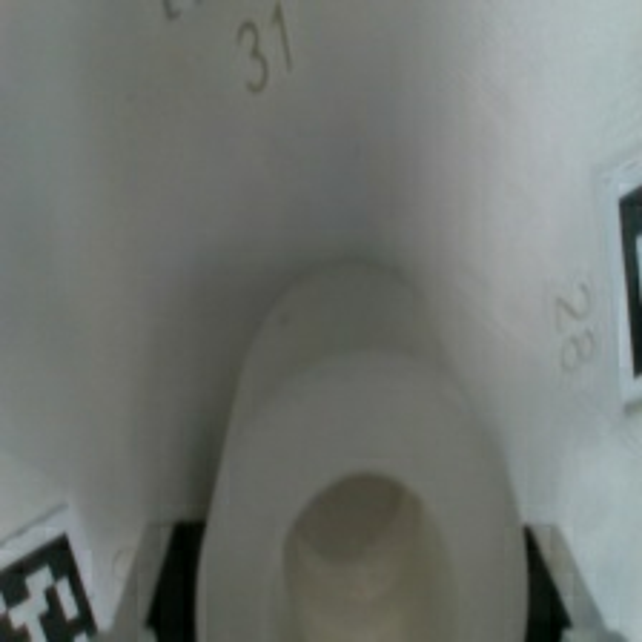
Please tell me the depth of the spot at x=454, y=296 as seen from the camera. Use mm. approximately 101mm
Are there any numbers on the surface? Yes, there are numbers marked on the surface.
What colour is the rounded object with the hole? White or light grey
what is distance of the spot at x=173, y=259 to the camera
Use mm. approximately 97mm
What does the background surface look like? A plain whitish surface with printed markers
Let me check the distance from the spot at x=454, y=296 to the spot at x=173, y=259. Use mm. approximately 61mm
